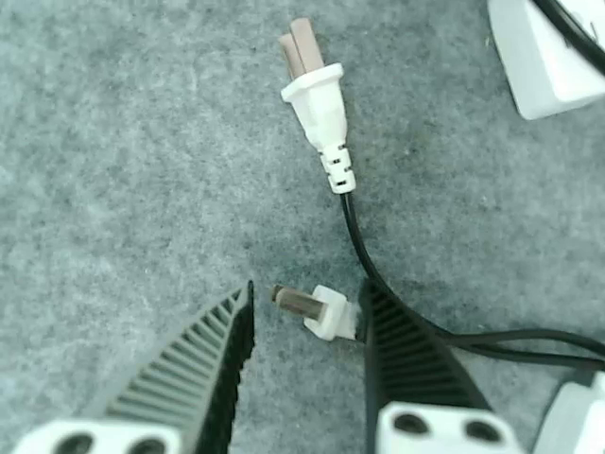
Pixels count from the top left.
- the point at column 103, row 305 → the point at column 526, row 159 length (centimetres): 13.6
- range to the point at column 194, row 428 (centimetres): 7.4
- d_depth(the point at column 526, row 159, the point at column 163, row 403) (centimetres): 5.4
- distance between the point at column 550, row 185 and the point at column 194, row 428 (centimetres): 12.4
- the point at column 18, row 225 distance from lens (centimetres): 12.3
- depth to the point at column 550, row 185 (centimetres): 13.5
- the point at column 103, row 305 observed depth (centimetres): 12.9
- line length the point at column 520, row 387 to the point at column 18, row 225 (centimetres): 16.5
